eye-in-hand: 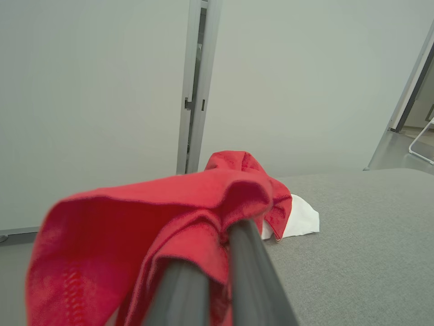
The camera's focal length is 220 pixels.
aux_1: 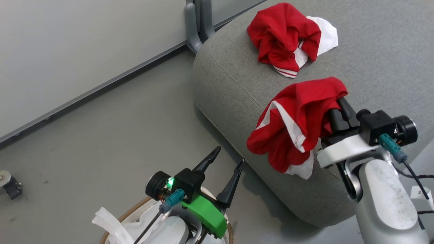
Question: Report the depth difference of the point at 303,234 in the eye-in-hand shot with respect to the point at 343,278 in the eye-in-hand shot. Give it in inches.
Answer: 2.8 inches.

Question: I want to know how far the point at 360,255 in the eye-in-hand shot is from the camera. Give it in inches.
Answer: 14.4 inches.

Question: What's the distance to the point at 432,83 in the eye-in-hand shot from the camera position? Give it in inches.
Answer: 130.1 inches.

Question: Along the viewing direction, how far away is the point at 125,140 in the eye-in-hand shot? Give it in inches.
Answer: 26.0 inches.

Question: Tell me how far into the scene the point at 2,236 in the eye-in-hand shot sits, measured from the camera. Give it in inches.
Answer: 26.4 inches.

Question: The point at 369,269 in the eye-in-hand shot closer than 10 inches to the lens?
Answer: No.

